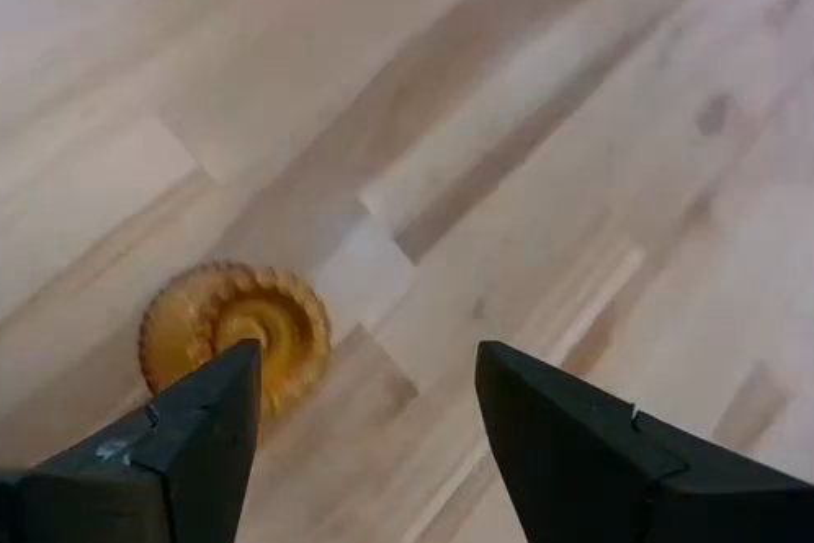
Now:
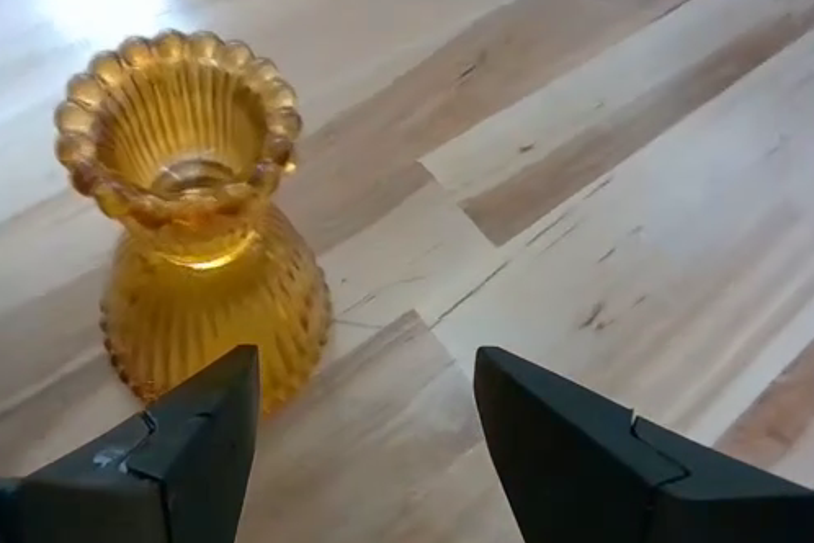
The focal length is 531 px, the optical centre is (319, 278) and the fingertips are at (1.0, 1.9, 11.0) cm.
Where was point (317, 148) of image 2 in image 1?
[275, 199]
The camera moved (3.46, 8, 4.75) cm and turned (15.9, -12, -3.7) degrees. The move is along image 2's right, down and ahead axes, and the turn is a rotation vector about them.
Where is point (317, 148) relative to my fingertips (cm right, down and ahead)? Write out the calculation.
Same point in image 1: (275, 199)
Lens distortion: small
Without the rotation = (275, 199) rotated by (-15.9, 12, 3.7) degrees = (388, 349)
Disparity in y = 349 − 148 = 201 px
Pixels from centre = 349 − 278 = 71 px
Depth = (focal length × move down − pixels from centre × move ahead) / disparity = (531 × 8 − 71 × 4.75) / 201 = (4248 − 337.25) / 201 = 3910.75 / 201 = 19.5 cm
Right of the camera = (x − centre x) × depth / focal length = (317 − 319) × 19.5 / 531 = -0.1 cm
Down from the camera = (y − centre y) × depth / focal length = (148 − 278) × 19.5 / 531 = -4.8 cm
From the fingertips = (right, down, depth) − fingertips = (-0.1, -4.8, 19.5) − (1.0, 1.9, 11.0) = (-1.1, -6.7, 8.5) cm
Would the fingertips close on that exact spot? no
